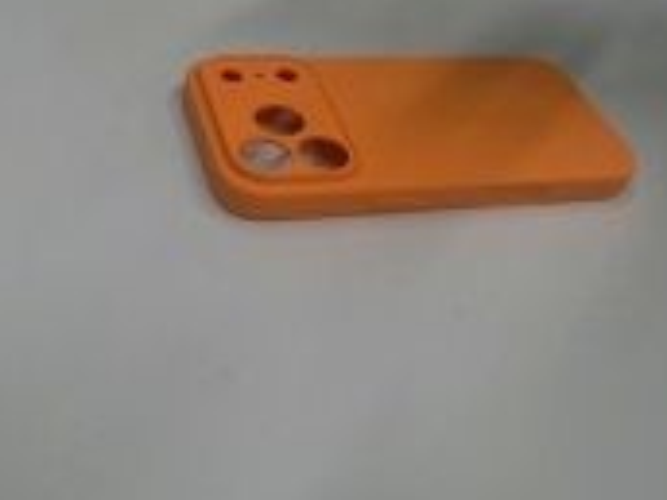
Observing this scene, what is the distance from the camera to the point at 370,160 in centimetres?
27.7

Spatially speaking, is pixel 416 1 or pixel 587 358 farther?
pixel 416 1

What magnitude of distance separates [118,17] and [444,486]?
222 millimetres

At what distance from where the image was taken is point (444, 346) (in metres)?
0.242

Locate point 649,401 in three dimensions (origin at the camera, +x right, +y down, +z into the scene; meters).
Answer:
(0.088, 0.043, 0.246)

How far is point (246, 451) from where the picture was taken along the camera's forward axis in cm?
20.2

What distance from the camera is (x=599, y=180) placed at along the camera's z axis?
302 mm

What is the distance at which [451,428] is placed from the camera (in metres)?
0.222

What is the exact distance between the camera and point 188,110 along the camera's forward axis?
0.952 feet

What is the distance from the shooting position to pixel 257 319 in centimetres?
23.4

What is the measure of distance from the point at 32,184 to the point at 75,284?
0.044 meters

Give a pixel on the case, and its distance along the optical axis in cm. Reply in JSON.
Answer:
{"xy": [401, 137], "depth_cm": 29.1}

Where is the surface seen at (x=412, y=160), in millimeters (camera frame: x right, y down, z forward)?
(25, -29, 283)

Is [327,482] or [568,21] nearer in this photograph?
[327,482]

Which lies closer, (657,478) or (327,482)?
(327,482)

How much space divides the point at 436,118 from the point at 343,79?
0.036 m

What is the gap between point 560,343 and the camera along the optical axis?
25.4 cm

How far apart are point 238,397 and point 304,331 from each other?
30 mm
